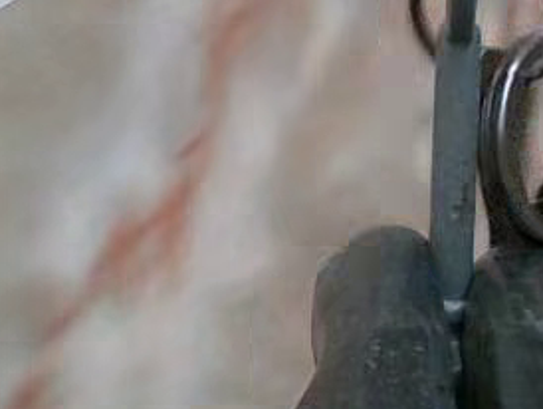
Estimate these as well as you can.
Measured point to point, the keys at [508, 90] and point [86, 2] are 122mm apart.
From point [56, 356] to point [258, 98] it is 92mm.
The z-distance from the camera to the keys at [508, 90] is 95mm.
Weighing point [540, 386] against point [470, 157] for camera distance, the nearer is point [540, 386].
distance from point [532, 380] to point [470, 157] is roughly 33mm
In camera coordinates, point [258, 98] has a depth of 230mm.
